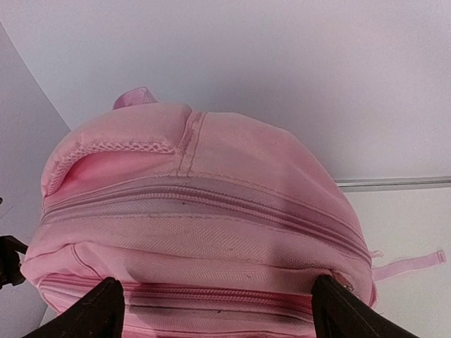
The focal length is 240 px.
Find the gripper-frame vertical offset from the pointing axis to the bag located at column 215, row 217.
2.2 centimetres up
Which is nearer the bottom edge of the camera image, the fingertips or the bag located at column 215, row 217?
The fingertips
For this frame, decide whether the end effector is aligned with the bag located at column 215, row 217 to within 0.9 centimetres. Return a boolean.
False
